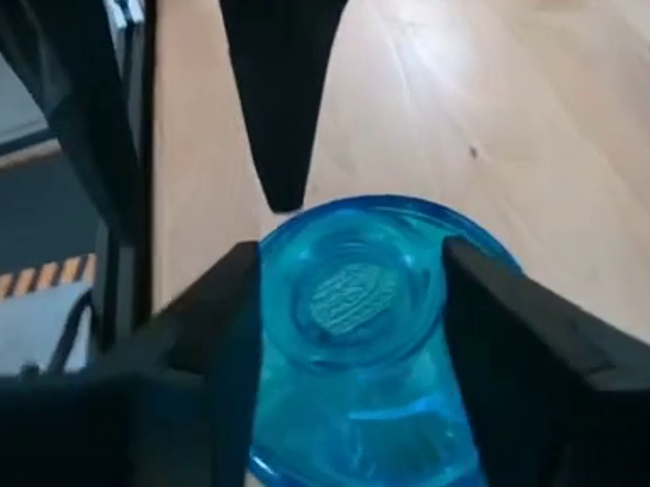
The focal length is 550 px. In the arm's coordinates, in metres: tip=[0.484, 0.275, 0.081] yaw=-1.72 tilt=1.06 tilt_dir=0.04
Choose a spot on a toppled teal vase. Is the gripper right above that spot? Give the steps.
Toppled teal vase: at (343, 358)
Going straight down, the gripper lands at: (363, 289)
Error right in the picture ≈ -0.005 m
Error up in the picture ≈ -0.014 m
Picture right, in the arm's axes = (cos(yaw), sin(yaw)) = (cos(-1.72), sin(-1.72)) = (-0.149, -0.989)
Picture up, in the arm's axes = (-sin(yaw), cos(yaw)) = (0.989, -0.149)
Move = error right × picture right + error up × picture up = -0.005 × (-0.149, -0.989) + (-0.014) × (0.989, -0.149) = (-0.013, 0.007) m
Goal = tip + move = (0.484, 0.275) + (-0.013, 0.007) = (0.471, 0.282) m
Distance to move = √((-0.013)² + 0.007²) = 0.015 m
Lined up (within 0.02 m)? 0.015 < 0.02, so yes
